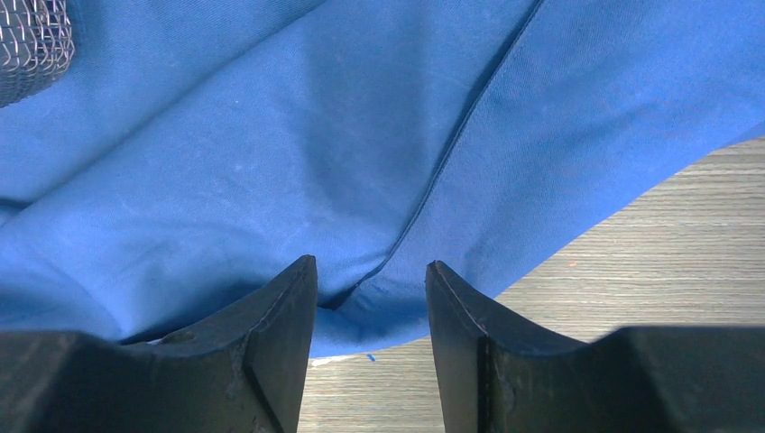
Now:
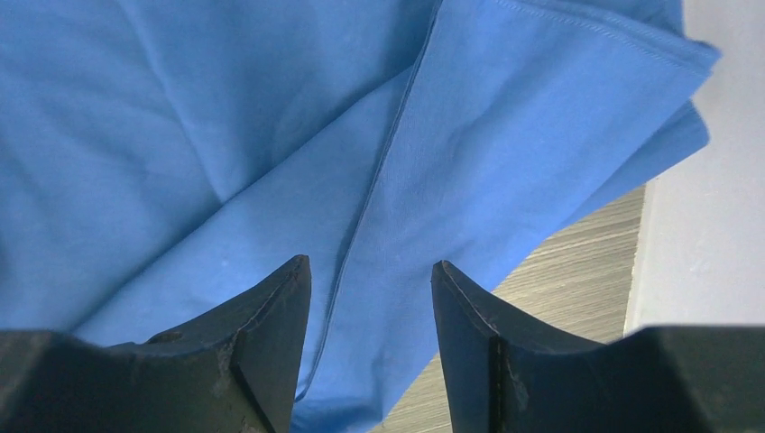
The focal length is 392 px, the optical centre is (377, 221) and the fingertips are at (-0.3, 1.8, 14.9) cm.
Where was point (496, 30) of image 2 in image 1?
out of view
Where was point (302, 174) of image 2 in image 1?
out of view
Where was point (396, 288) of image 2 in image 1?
[527, 155]
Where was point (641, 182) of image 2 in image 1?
out of view
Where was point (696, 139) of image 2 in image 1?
out of view
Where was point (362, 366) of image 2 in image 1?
[455, 251]
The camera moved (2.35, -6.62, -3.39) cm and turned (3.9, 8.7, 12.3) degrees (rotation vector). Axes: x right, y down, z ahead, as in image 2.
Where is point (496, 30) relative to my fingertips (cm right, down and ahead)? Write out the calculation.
Same point in image 1: out of view, so can't triangulate
Depth by eye: about 16.9 cm
Right of the camera = (x - centre x) * depth / focal length = (496 - 377) * 16.9 / 392 = 5.1 cm
Down from the camera = (y - centre y) * depth / focal length = (30 - 221) * 16.9 / 392 = -8.2 cm
From the fingertips = (right, down, depth) - fingertips = (5.1, -8.2, 16.9) - (-0.3, 1.8, 14.9) = (5.4, -10.0, 2.0) cm
Between the fingers? no
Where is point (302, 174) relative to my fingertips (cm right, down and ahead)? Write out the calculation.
Same point in image 1: out of view, so can't triangulate
Depth by eye: about 18.9 cm
Right of the camera = (x - centre x) * depth / focal length = (302 - 377) * 18.9 / 392 = -3.6 cm
Down from the camera = (y - centre y) * depth / focal length = (174 - 221) * 18.9 / 392 = -2.3 cm
From the fingertips = (right, down, depth) - fingertips = (-3.6, -2.3, 18.9) - (-0.3, 1.8, 14.9) = (-3.3, -4.1, 4.0) cm
Between the fingers? no
